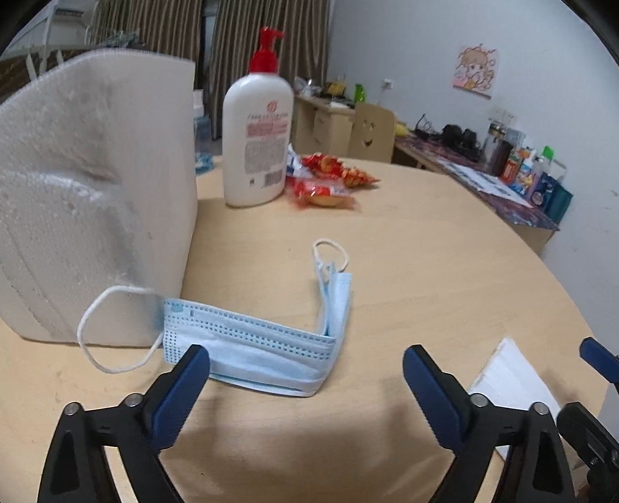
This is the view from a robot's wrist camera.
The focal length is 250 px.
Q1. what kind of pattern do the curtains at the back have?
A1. they have vertical stripes.

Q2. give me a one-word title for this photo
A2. mask

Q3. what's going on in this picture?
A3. a gripper is reaching toward a blue face mask on a light wooden table, with a white foam piece, a pump bottle and some snack packets behind it.

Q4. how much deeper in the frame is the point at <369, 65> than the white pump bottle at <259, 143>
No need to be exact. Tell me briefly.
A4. About 62 in.

